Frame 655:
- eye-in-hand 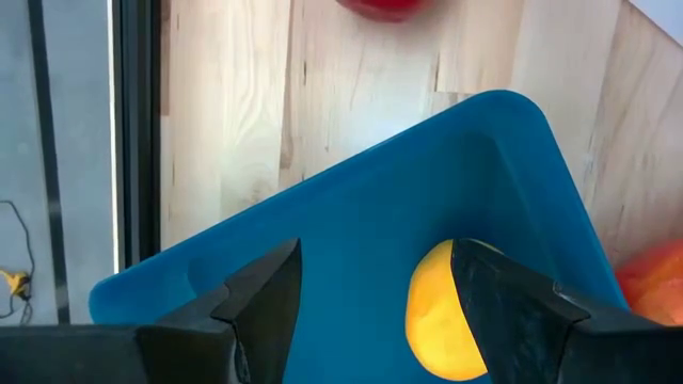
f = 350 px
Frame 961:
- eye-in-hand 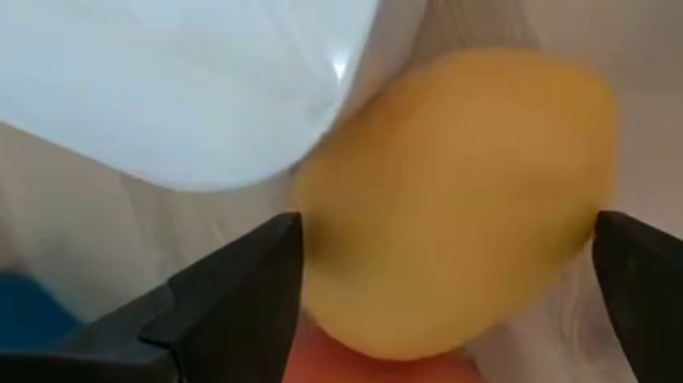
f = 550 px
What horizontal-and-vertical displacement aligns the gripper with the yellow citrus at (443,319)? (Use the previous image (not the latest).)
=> 4.0 cm right and 6.4 cm down
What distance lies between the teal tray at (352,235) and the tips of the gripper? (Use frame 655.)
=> 11.2 cm
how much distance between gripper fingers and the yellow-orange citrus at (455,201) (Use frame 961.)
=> 0.9 cm
